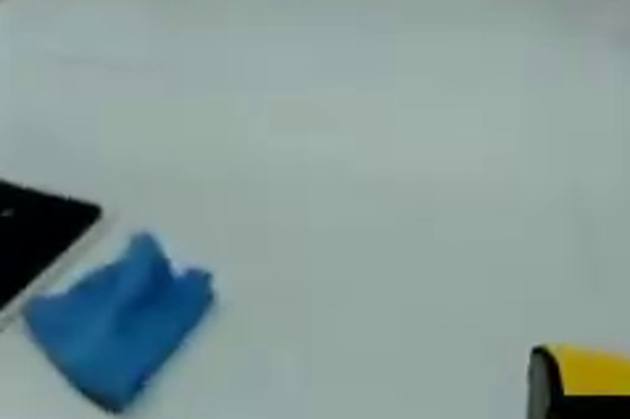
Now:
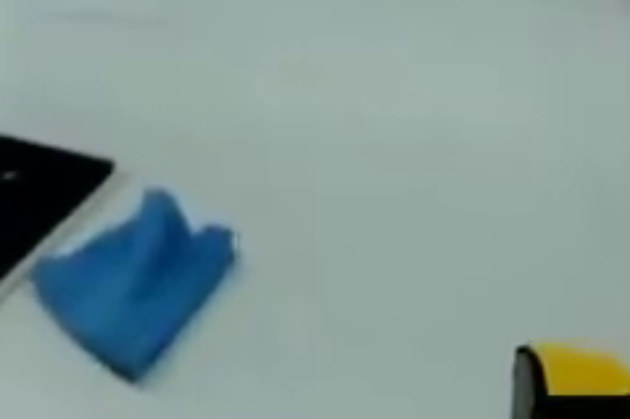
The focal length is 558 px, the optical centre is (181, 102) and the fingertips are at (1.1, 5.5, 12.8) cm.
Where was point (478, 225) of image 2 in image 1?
[457, 261]
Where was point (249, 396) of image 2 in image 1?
out of view
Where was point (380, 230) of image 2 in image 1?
[359, 269]
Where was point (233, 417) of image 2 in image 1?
out of view
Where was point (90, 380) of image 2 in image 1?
[76, 413]
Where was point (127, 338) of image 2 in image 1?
[113, 372]
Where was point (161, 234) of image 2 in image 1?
[146, 274]
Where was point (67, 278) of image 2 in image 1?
[56, 315]
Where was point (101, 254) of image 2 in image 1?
[89, 293]
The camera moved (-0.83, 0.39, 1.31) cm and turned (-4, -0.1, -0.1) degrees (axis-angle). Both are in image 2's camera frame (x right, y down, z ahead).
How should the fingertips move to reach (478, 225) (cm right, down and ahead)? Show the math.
Same point in image 1: (457, 261)
Lens distortion: too large to triangulate
Estimated depth ≈ 29.6 cm
Right of the camera ≈ 17.8 cm
Down from the camera ≈ 7.4 cm
From the fingertips = (right, down, depth) - fingertips = (17.8, 7.4, 29.6) - (1.1, 5.5, 12.8) = (16.7, 1.9, 16.8) cm
Between the fingers? no
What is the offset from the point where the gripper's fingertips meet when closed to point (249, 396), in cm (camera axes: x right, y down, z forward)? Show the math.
Same point in image 1: out of view, so can't triangulate
Estimated depth ≈ 22.0 cm
Right of the camera ≈ 3.0 cm
Down from the camera ≈ 12.9 cm
From the fingertips = (right, down, depth) - fingertips = (3.0, 12.9, 22.0) - (1.1, 5.5, 12.8) = (1.9, 7.4, 9.2) cm
Between the fingers? no
